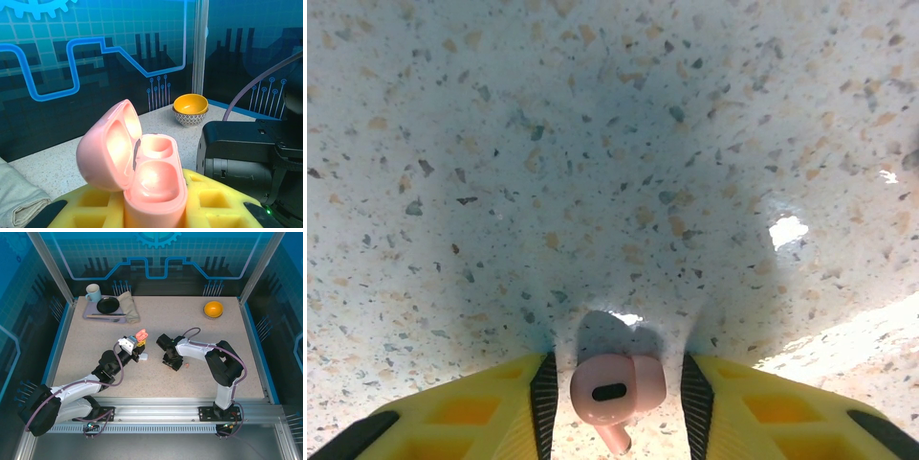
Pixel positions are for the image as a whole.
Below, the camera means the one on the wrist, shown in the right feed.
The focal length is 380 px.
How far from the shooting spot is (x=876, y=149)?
0.068 metres

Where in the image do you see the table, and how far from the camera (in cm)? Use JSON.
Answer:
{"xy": [593, 144], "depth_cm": 7.1}

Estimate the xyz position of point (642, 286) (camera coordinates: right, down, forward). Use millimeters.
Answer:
(6, 11, 83)

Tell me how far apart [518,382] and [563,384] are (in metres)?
0.025

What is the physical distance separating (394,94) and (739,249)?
0.074m

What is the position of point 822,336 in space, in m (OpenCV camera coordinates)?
(0.048, 0.024, 0.085)

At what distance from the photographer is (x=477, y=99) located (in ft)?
0.226

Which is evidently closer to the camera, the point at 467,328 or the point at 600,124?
the point at 600,124

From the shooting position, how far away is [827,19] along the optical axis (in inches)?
2.38

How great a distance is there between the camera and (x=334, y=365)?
3.86 inches

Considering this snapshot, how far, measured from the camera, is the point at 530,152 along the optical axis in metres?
0.072

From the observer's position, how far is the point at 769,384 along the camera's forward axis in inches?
2.80

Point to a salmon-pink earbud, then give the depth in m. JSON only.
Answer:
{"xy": [616, 392], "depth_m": 0.080}

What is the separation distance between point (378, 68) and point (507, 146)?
0.087 ft

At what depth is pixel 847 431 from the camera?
56 mm

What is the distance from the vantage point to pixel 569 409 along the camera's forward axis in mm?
99
